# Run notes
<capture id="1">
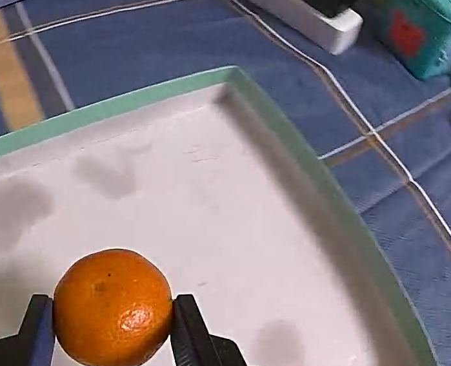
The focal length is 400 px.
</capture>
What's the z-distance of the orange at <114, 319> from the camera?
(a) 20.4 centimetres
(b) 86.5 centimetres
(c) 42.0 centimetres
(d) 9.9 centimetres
d
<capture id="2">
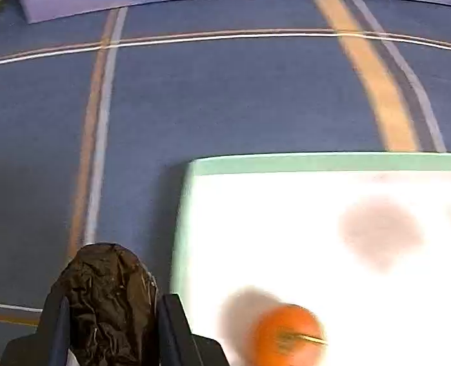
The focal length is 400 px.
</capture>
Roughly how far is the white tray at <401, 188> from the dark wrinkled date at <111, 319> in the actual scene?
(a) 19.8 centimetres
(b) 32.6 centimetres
a
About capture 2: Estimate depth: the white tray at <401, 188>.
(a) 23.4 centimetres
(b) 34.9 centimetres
a
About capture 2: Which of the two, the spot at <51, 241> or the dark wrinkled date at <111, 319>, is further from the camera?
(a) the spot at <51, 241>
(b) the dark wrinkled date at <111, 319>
a
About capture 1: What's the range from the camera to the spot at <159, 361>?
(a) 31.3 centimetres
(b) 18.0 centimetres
b
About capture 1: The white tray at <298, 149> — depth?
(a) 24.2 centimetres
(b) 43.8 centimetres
a
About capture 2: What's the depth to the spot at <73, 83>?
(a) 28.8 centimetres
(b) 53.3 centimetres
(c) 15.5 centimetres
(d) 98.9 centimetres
a
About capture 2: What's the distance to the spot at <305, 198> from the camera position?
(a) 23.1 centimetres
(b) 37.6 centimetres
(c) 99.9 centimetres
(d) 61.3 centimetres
a
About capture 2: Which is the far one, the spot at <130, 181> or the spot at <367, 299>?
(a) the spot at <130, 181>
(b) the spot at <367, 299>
a
